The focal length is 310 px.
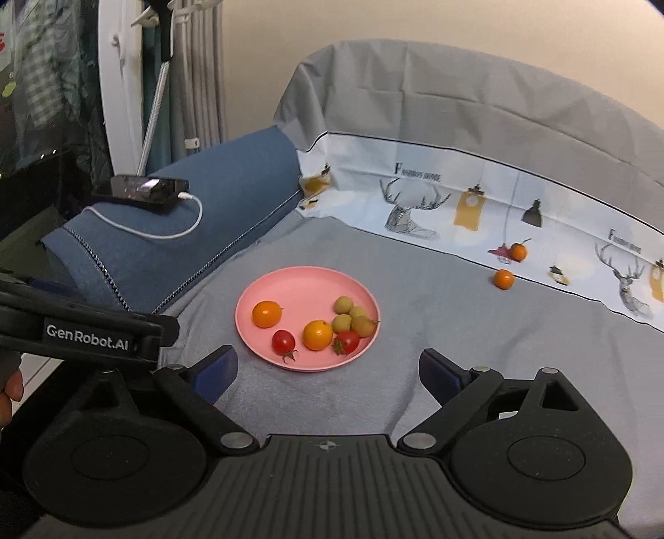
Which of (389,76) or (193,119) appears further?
(193,119)

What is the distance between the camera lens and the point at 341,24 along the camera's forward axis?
70.9cm

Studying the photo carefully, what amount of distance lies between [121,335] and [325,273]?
406 mm

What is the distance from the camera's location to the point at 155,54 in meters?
0.656

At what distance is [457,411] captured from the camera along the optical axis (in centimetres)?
6.7

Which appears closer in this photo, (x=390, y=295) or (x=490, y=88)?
(x=390, y=295)

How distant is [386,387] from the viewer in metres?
0.358

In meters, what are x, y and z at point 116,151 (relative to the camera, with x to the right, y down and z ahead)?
(-0.799, -0.475, 0.897)

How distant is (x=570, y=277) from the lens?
540 millimetres

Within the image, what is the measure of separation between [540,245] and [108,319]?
0.789 metres

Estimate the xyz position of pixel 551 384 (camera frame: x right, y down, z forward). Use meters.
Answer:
(0.068, 0.033, 0.074)

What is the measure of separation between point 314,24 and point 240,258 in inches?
31.46

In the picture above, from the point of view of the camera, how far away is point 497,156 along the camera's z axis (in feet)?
1.970

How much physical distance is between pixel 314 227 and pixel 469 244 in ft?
1.101

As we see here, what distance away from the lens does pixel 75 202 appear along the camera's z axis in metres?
1.511

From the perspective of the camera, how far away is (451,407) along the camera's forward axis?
0.069m

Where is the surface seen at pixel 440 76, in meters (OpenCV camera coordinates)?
(0.260, -0.469, 0.578)

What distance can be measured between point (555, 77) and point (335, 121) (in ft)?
1.900

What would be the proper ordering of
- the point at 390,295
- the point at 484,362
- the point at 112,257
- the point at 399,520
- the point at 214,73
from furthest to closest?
the point at 214,73, the point at 390,295, the point at 484,362, the point at 112,257, the point at 399,520

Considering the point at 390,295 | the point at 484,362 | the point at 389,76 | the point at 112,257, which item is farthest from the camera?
the point at 389,76

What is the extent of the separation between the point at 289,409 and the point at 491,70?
0.788 metres

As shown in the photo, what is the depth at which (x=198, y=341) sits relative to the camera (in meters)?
0.385
